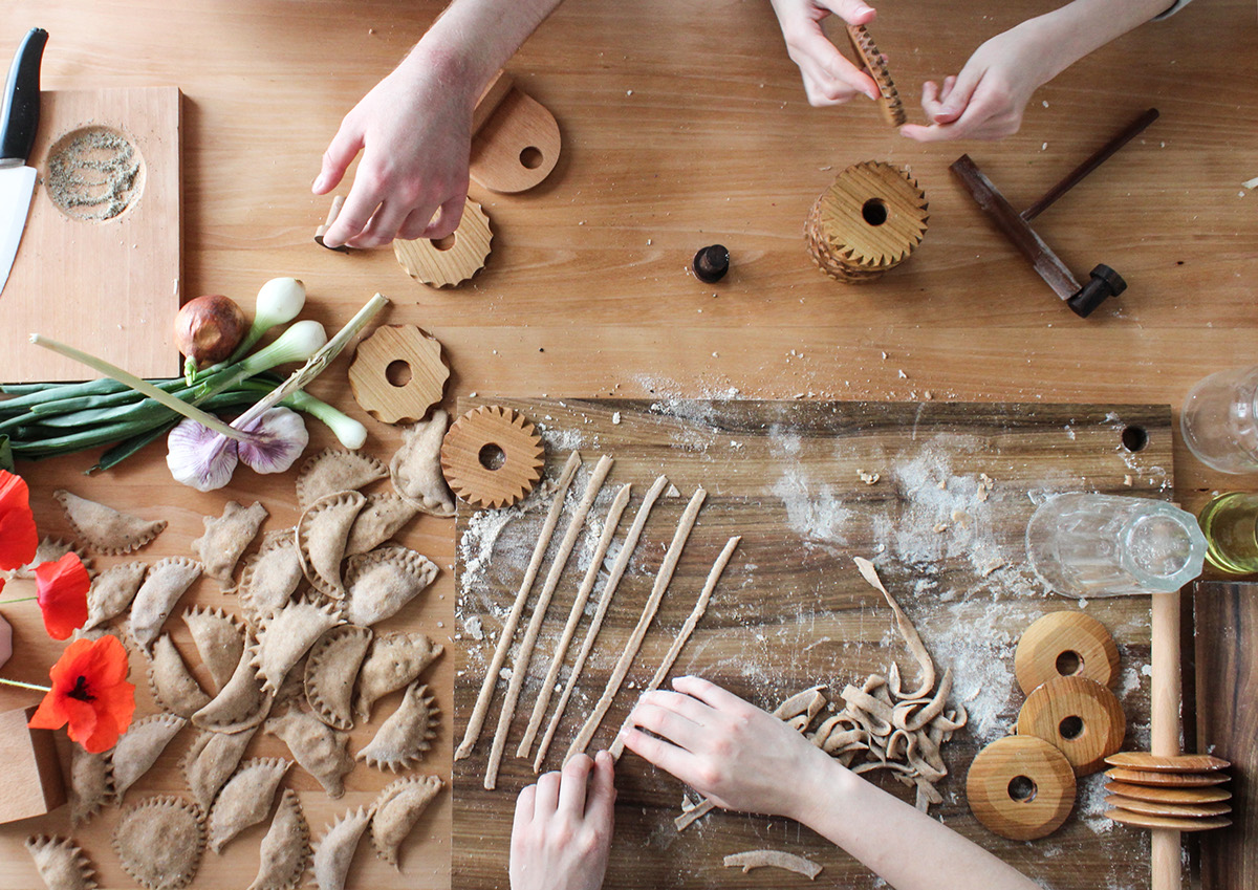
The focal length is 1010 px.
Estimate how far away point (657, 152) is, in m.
0.754
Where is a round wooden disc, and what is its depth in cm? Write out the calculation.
Pixel: (1168, 762)
Opposite edges: (1105, 759), (1231, 764)
Span in pixels = √((1231 - 1105)² + (764 - 759)²) = 126 px
Physical span ≈ 8.5 cm
Distance from the camera = focal length · physical span / span in pixels = 1010 · 8.5 / 126 = 68.1 cm
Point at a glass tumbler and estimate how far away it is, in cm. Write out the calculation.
Pixel: (1113, 546)
Opposite edges: (1026, 542), (1206, 549)
Span in pixels = √((1206 - 1026)² + (549 - 542)²) = 180 px
Physical span ≈ 12.6 cm
Distance from the camera = focal length · physical span / span in pixels = 1010 · 12.6 / 180 = 70.7 cm
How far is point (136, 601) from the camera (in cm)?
72.4
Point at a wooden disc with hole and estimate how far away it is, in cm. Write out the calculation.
Pixel: (1168, 821)
Opposite edges: (1105, 813), (1231, 824)
Span in pixels = √((1231 - 1105)² + (824 - 813)²) = 126 px
Physical span ≈ 8.5 cm
Distance from the camera = focal length · physical span / span in pixels = 1010 · 8.5 / 126 = 68.1 cm
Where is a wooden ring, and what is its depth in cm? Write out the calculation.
Pixel: (1020, 787)
Opposite edges: (969, 772), (1074, 803)
Span in pixels = √((1074 - 969)² + (803 - 772)²) = 109 px
Physical span ≈ 7.6 cm
Distance from the camera = focal length · physical span / span in pixels = 1010 · 7.6 / 109 = 70.4 cm
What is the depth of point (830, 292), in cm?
75.2
